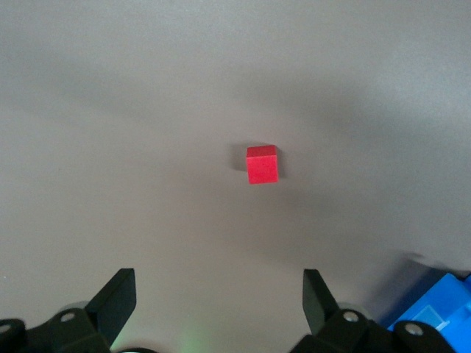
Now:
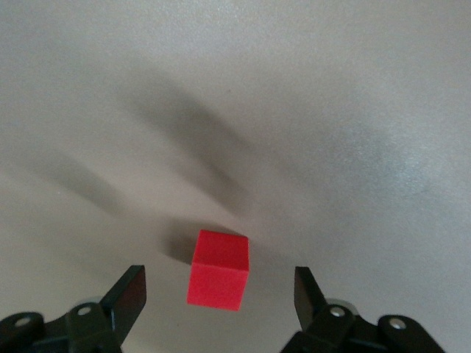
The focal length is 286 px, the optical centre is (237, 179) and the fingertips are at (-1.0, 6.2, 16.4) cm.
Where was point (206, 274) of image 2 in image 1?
[254, 163]
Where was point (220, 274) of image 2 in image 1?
[262, 161]
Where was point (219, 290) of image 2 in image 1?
[264, 171]
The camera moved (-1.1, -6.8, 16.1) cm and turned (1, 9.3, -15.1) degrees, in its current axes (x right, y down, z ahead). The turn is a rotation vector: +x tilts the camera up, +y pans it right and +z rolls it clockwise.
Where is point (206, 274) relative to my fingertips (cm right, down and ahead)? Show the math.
Match in image 1: (254, 163)
Lens distortion: small
Without the rotation = (254, 163) rotated by (-1, -9.3, 15.1) degrees = (211, 167)
Parallax in y = 167 - 274 = -107 px
Pixels from centre = 167 - 179 = -12 px
Depth = (focal length · move down - pixels from centre · move ahead) / parallax = (286 · (-6.8) - (-12) · 16.1) / (-107) = (-1944.8 - (-193.2)) / (-107) = -1751.6 / (-107) = 16.4 cm
Right of the camera = (x - centre x) · depth / focal length = (206 - 237) · 16.4 / 286 = -1.8 cm
Down from the camera = (y - centre y) · depth / focal length = (274 - 179) · 16.4 / 286 = 5.4 cm
From the fingertips = (right, down, depth) - fingertips = (-1.8, 5.4, 16.4) - (-1.0, 6.2, 16.4) = (-0.8, -0.8, 0.0) cm
Would closing now pinch that exact spot? yes
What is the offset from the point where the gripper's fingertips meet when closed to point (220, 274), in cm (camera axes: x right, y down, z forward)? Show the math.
Match in image 1: (262, 161)
Lens distortion: small
Without the rotation = (262, 161) rotated by (-1, -9.3, 15.1) degrees = (219, 167)
Parallax in y = 167 - 274 = -107 px
Pixels from centre = 167 - 179 = -12 px
Depth = (focal length · move down - pixels from centre · move ahead) / parallax = (286 · (-6.8) - (-12) · 16.1) / (-107) = (-1944.8 - (-193.2)) / (-107) = -1751.6 / (-107) = 16.4 cm
Right of the camera = (x - centre x) · depth / focal length = (220 - 237) · 16.4 / 286 = -1.0 cm
Down from the camera = (y - centre y) · depth / focal length = (274 - 179) · 16.4 / 286 = 5.4 cm
From the fingertips = (right, down, depth) - fingertips = (-1.0, 5.4, 16.4) - (-1.0, 6.2, 16.4) = (0.0, -0.8, 0.0) cm
Would closing now pinch that exact spot? yes
